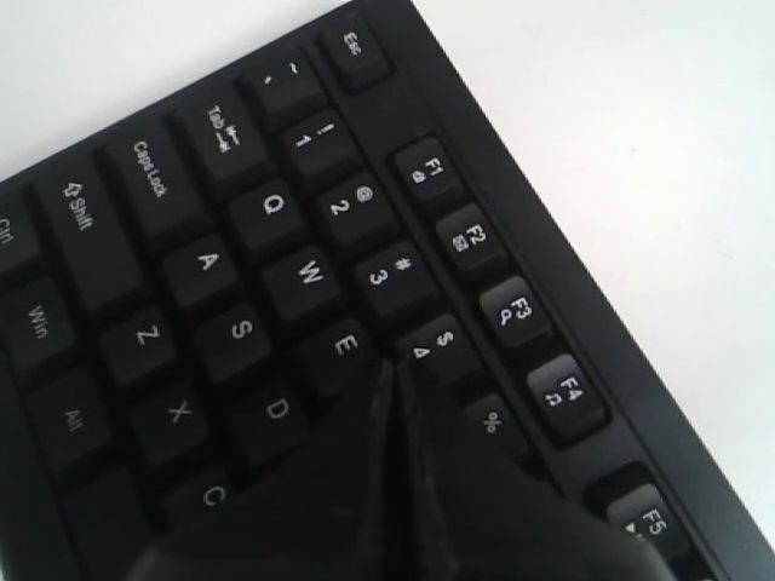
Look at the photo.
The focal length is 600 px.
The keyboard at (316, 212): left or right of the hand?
left
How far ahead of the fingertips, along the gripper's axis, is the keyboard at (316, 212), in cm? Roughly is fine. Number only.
3
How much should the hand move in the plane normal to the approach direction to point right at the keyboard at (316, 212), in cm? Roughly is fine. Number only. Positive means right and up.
[-2, 4]
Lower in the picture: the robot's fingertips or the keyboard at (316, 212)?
the robot's fingertips
